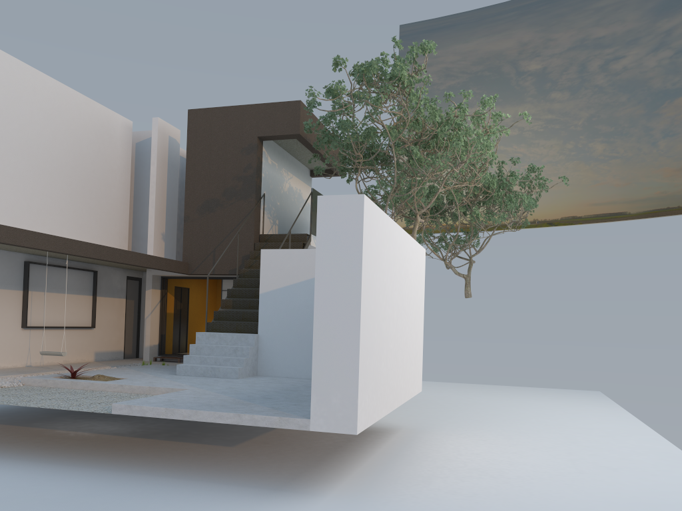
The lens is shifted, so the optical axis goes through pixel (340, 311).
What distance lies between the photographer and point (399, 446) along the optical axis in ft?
27.5

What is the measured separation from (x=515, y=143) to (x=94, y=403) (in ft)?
63.8

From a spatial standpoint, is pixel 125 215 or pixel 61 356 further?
pixel 125 215

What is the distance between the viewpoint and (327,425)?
5.81m

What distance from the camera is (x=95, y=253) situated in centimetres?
1034

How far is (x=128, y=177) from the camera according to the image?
46.8ft

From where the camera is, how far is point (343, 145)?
37.5 feet

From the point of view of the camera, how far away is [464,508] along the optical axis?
5.58m

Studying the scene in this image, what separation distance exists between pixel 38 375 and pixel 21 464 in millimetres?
3613

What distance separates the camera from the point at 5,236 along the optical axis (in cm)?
851

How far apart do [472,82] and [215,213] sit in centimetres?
1466

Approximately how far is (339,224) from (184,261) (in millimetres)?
8257

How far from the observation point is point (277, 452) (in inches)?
304

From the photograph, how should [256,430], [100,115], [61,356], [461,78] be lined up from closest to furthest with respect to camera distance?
[256,430] < [61,356] < [100,115] < [461,78]

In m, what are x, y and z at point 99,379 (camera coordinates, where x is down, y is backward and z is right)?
(1.04, -8.95, -3.68)

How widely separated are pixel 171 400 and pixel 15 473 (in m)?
1.76

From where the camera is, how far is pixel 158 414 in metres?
6.35

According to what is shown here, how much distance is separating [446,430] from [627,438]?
2.90m

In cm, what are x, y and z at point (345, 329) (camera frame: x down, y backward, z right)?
(18, -579, 4)

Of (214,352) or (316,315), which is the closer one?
(316,315)

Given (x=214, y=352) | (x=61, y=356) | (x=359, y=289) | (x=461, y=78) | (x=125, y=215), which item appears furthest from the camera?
(x=461, y=78)

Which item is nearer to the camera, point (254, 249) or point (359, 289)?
point (359, 289)

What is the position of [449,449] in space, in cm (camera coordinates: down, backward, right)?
(195, -826, 152)
